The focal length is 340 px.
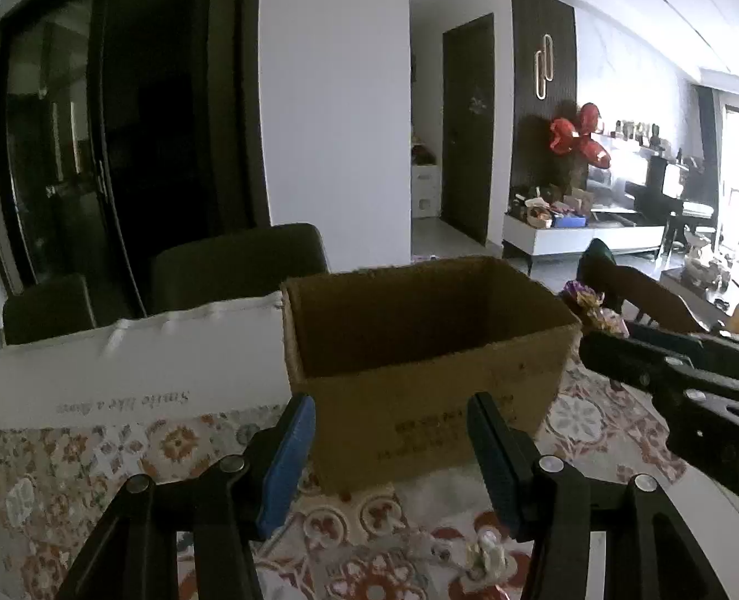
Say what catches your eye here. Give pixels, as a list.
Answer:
- patterned cloth [64,489]

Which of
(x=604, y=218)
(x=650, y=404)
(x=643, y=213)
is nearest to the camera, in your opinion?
(x=650, y=404)

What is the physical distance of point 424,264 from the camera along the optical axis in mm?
343

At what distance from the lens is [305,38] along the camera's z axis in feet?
3.211

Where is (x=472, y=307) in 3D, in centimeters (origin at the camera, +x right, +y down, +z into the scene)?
(11.8, 0.8, 37.8)

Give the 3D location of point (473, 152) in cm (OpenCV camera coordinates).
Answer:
(91.0, -134.1, 275.1)

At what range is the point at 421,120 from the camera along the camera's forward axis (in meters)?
3.510

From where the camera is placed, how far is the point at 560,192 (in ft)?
7.503

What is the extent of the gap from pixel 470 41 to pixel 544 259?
2.045 meters

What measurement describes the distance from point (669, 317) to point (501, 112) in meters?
2.340

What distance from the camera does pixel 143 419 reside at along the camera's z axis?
0.350m

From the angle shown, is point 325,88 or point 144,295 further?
point 144,295

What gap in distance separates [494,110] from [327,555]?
2893 millimetres

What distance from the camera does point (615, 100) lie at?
6.787 ft

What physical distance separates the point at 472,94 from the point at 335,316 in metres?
3.042

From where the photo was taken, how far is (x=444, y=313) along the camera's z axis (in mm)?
373

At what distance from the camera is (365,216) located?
1399 millimetres

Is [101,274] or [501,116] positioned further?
[501,116]
